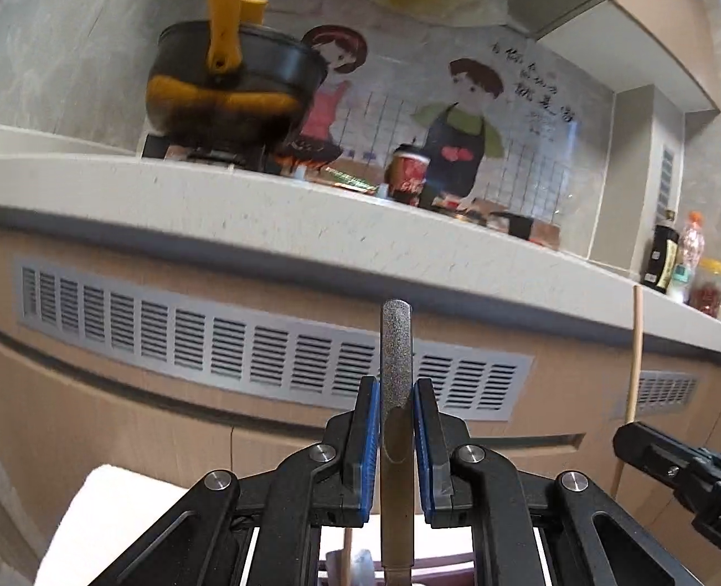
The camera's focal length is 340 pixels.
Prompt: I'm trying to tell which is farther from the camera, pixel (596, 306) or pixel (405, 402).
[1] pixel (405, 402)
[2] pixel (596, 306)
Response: 2

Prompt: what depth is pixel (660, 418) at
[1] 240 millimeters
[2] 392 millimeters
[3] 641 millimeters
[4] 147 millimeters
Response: 2

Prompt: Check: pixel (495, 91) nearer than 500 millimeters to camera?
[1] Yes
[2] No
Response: 2

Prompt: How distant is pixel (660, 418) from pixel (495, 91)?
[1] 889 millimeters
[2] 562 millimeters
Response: 1

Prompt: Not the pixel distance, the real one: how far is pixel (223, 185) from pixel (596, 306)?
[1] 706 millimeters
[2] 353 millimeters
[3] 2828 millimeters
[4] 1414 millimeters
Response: 2

